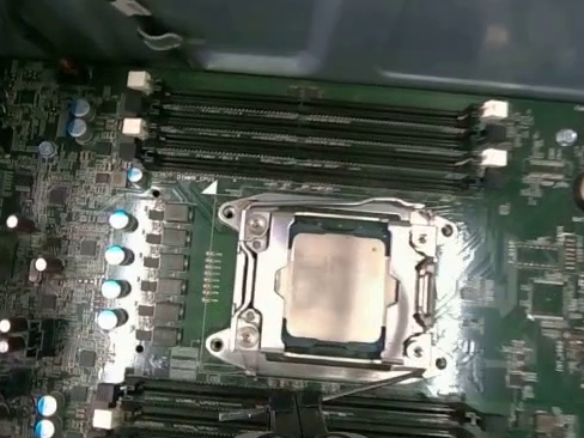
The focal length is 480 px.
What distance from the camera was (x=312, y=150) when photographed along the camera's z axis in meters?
0.207

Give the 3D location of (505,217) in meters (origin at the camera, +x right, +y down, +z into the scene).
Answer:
(0.093, -0.001, 0.211)

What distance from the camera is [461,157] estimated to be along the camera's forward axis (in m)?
0.209

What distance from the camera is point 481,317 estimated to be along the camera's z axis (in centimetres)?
20.5

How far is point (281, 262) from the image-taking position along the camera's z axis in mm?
196

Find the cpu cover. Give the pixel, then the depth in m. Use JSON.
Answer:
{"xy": [256, 283], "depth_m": 0.195}

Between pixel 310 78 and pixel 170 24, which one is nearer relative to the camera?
pixel 170 24

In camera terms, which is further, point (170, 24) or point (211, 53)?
point (211, 53)

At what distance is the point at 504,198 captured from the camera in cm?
21.3

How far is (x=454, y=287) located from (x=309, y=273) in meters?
0.063

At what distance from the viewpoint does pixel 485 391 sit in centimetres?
20.1

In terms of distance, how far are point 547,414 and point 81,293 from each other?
0.661ft

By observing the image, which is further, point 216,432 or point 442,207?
point 442,207

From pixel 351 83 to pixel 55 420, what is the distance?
19.1 cm

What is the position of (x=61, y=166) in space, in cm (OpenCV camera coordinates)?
(-10.0, -2.3, 20.1)

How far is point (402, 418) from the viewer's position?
7.69 inches

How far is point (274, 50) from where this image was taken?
0.664 feet

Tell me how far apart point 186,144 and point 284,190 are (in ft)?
0.153
